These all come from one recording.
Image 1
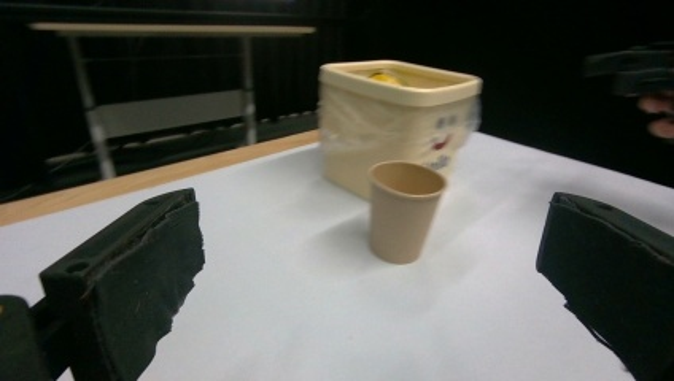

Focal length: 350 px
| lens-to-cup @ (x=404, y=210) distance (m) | 0.298 |
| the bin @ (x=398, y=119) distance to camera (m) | 0.367 |
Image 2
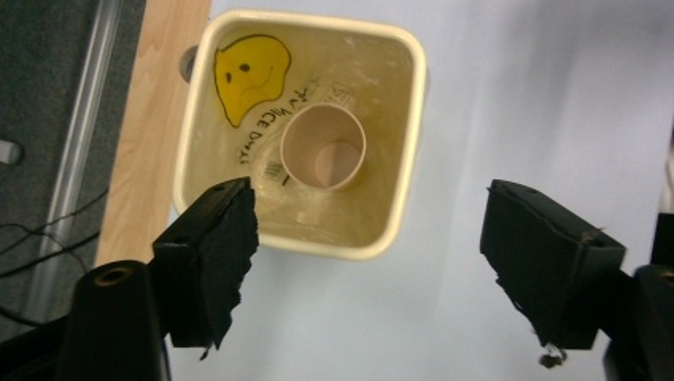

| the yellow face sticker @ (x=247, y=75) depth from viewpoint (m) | 0.277 |
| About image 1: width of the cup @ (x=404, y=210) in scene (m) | 0.057 |
